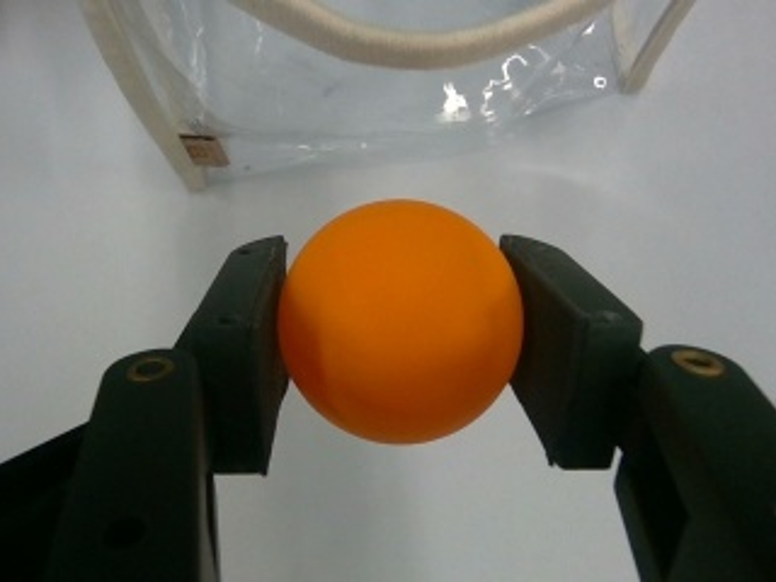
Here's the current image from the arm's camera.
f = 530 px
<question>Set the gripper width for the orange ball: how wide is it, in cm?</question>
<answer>Approximately 4.1 centimeters.</answer>
